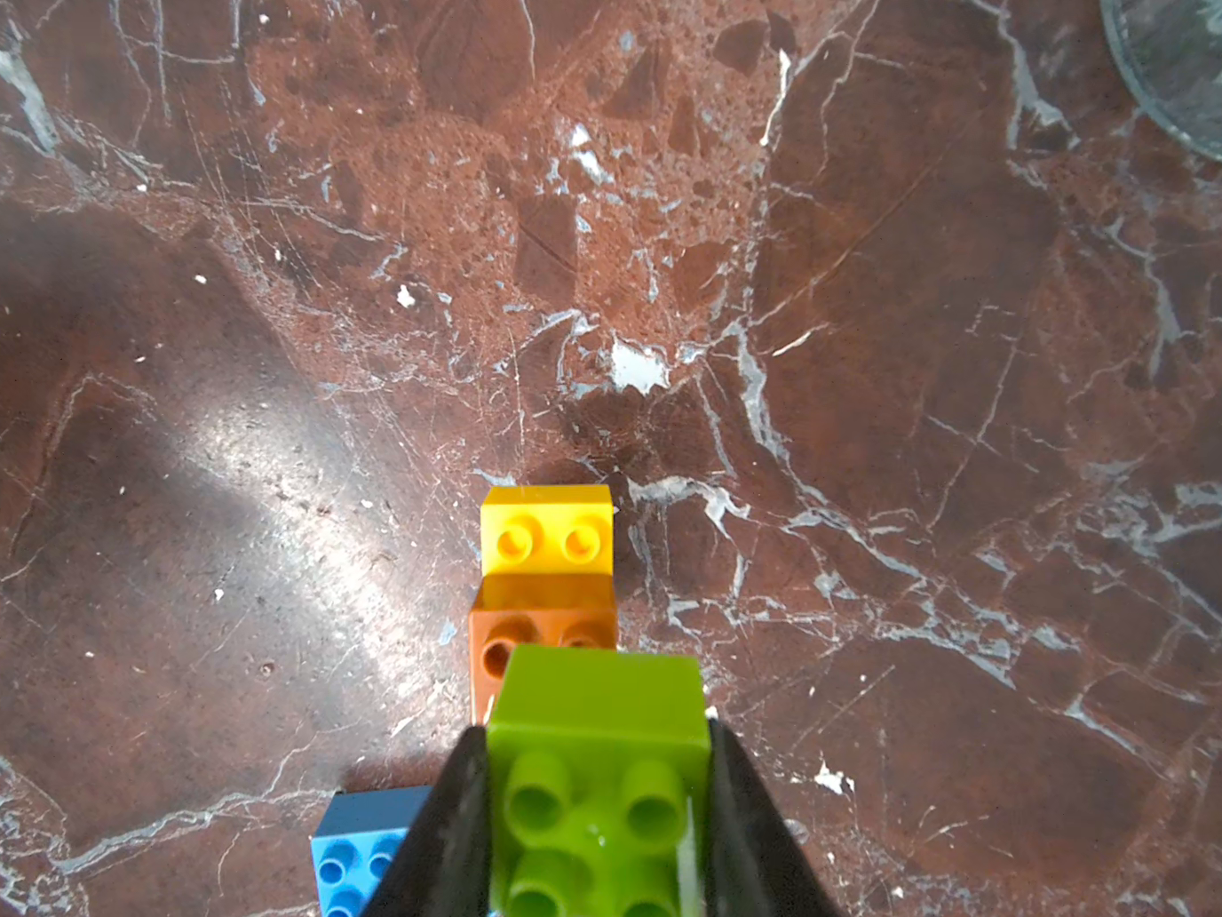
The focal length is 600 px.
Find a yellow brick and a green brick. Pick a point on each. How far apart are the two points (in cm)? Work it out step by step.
Yellow brick: at (543, 525), depth ≈ 14.6 cm
Green brick: at (597, 729), depth ≈ 8.6 cm
Gap in the image plane ≈ 2.1 cm
Depth gap = 14.6 - 8.6 = 6.0 cm
Distance = sqrt(gap in the image plane^2 + depth gap^2) = sqrt(2.1^2 + 6.0^2) = 6.4 cm
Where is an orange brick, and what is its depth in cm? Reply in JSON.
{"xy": [532, 610], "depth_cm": 13.0}
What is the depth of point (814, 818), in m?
0.22
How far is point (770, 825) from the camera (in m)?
0.07
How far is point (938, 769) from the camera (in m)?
0.22
